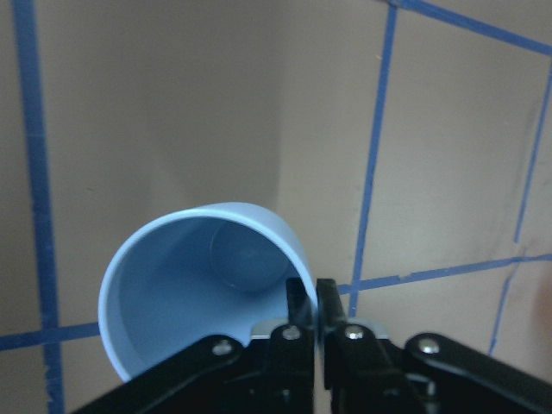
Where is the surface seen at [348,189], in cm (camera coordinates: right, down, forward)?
(5.4, -1.3, 33.0)

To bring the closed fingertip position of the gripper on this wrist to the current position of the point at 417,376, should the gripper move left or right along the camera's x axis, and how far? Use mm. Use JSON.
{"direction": "right", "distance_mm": 23}

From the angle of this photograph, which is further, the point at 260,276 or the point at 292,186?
the point at 292,186

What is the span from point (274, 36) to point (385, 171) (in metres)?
0.15

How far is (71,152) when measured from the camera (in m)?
0.22

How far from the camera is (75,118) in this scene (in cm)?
22.1

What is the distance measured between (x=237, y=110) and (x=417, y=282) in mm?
257

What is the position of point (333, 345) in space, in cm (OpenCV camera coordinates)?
(1.4, 4.0, 11.5)

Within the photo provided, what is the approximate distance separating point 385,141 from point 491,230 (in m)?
0.20

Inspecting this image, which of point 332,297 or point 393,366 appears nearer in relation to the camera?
point 393,366

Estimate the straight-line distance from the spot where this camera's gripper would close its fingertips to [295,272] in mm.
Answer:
85

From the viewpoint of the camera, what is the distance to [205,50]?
0.25m

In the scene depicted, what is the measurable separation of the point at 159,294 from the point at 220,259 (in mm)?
66

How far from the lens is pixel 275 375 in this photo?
8.9 cm

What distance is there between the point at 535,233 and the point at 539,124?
138 mm

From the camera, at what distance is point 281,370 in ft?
0.30

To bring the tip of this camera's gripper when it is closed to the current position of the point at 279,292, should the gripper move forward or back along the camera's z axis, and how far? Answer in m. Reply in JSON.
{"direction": "forward", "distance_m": 0.093}

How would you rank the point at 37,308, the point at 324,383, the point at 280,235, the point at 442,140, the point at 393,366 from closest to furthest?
the point at 393,366 < the point at 324,383 < the point at 280,235 < the point at 37,308 < the point at 442,140

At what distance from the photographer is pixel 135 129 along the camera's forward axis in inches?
9.36

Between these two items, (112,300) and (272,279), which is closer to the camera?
(112,300)

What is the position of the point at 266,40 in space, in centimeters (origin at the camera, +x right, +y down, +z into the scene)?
(-1.1, -10.8, 26.4)

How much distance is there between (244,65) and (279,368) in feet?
0.69

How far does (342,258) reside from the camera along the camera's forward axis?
0.35 metres

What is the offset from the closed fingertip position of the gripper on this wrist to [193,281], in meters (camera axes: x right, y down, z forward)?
(-0.062, 0.005, 0.071)

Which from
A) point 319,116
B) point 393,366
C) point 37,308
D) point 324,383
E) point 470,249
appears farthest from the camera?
point 470,249

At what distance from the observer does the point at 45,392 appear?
0.823 ft

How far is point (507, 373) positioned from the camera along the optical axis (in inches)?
3.72
